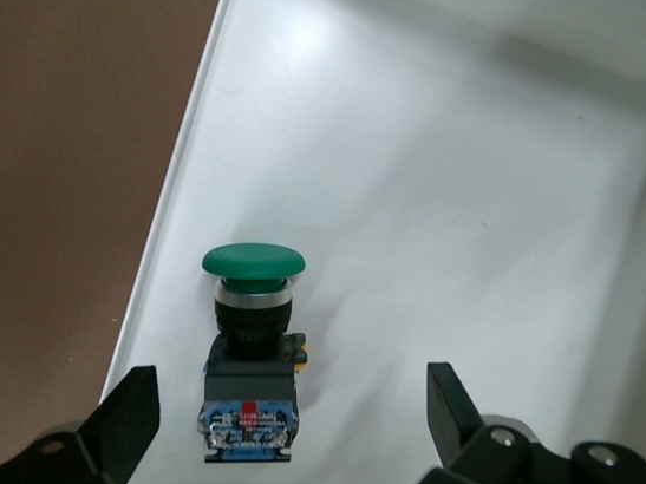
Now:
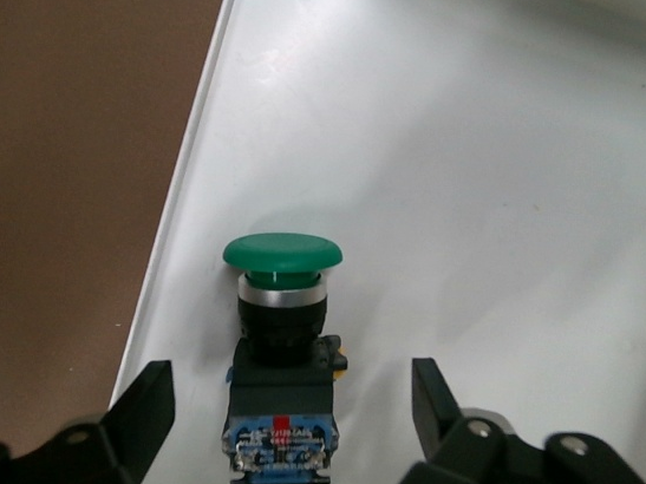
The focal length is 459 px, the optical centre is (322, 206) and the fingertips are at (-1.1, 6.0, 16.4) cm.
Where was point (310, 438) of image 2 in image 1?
[273, 421]
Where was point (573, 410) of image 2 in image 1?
[516, 406]
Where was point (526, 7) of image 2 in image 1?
[501, 54]
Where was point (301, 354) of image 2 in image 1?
[268, 349]
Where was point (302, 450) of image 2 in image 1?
[267, 431]
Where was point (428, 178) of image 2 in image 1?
[388, 198]
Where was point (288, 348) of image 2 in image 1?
[256, 344]
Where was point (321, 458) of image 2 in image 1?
[284, 439]
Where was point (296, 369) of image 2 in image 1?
[263, 362]
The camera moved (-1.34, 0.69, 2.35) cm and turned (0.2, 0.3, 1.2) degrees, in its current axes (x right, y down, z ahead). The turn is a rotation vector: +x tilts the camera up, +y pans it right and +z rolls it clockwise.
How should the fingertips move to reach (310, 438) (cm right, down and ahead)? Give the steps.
Match in image 1: (273, 421)
Lens distortion: small
Without the rotation = (273, 421) rotated by (-0.2, -0.3, -1.2) degrees = (275, 424)
Parallax in x = 275 - 310 = -35 px
Pixels from centre = 275 - 322 = -47 px
Depth = (focal length · move right - pixels from centre · move ahead) / parallax = (459 · (-1.34) - (-47) · 2.35) / (-35) = (-615.06 - (-110.45)) / (-35) = -504.61 / (-35) = 14.4 cm
Right of the camera = (x - centre x) · depth / focal length = (310 - 322) · 14.4 / 459 = -0.4 cm
Down from the camera = (y - centre y) · depth / focal length = (438 - 206) · 14.4 / 459 = 7.3 cm
Offset = (right, down, depth) - fingertips = (-0.4, 7.3, 14.4) - (-1.1, 6.0, 16.4) = (0.7, 1.3, -2.0) cm
Would closing now pinch that exact spot? maybe
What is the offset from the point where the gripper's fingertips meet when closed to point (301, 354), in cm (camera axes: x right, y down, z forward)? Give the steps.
Match in image 1: (268, 349)
Lens distortion: small
Without the rotation = (268, 349) rotated by (-0.2, -0.3, -1.2) degrees = (269, 352)
Parallax in x = 269 - 301 = -32 px
Pixels from centre = 269 - 322 = -53 px
Depth = (focal length · move right - pixels from centre · move ahead) / parallax = (459 · (-1.34) - (-53) · 2.35) / (-32) = (-615.06 - (-124.55)) / (-32) = -490.51 / (-32) = 15.3 cm
Right of the camera = (x - centre x) · depth / focal length = (301 - 322) · 15.3 / 459 = -0.7 cm
Down from the camera = (y - centre y) · depth / focal length = (354 - 206) · 15.3 / 459 = 4.9 cm
Offset = (right, down, depth) - fingertips = (-0.7, 4.9, 15.3) - (-1.1, 6.0, 16.4) = (0.4, -1.1, -1.1) cm
Would closing now pinch that exact spot? maybe
